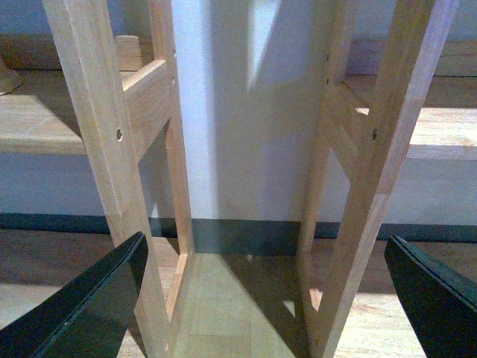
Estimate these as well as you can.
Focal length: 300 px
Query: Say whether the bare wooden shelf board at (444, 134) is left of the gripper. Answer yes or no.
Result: no
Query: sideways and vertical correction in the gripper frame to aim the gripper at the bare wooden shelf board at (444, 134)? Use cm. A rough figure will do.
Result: 20 to the right / 4 down
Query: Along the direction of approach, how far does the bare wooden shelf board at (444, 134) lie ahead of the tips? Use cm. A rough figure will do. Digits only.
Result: 21
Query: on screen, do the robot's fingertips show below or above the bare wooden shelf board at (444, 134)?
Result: below
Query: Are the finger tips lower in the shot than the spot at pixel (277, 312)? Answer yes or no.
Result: no
